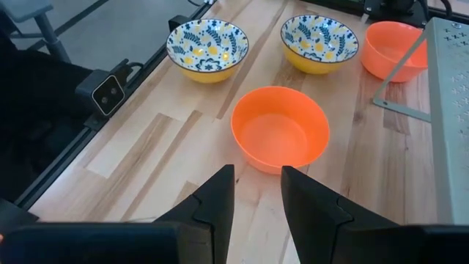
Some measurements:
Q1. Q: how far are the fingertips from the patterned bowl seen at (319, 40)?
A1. ~37.8 cm

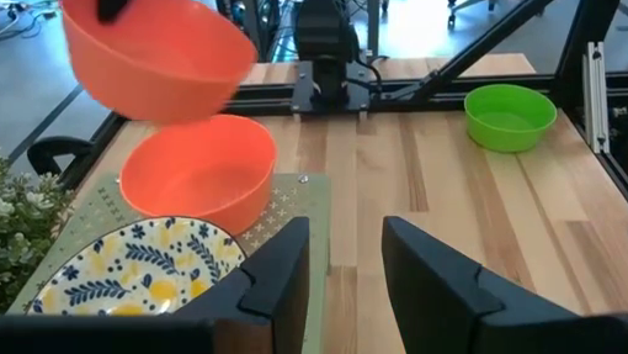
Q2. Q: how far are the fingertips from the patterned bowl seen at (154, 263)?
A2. ~18.6 cm

